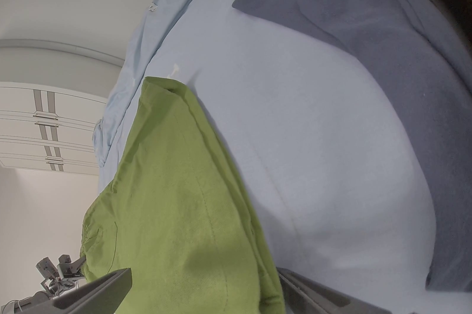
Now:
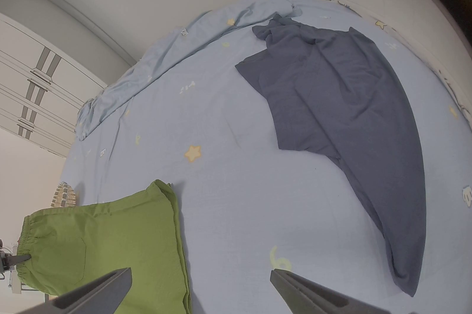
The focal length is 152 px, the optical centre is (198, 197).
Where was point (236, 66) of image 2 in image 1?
[233, 5]
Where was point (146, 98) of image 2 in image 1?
[135, 110]
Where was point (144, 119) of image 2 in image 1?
hidden
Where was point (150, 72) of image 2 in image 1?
[132, 73]
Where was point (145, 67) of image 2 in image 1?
[126, 69]
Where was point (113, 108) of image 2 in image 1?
[114, 128]
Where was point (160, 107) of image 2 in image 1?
hidden
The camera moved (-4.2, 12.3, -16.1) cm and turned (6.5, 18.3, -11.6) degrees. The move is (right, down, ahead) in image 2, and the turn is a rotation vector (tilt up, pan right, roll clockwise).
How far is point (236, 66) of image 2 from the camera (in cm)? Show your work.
Match in image 1: (233, 5)
Lens distortion: too large to triangulate
Depth by eye: about 29.2 cm
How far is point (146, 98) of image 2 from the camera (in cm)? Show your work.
Match in image 1: (135, 110)
Lens distortion: too large to triangulate
Depth by eye: about 47.9 cm
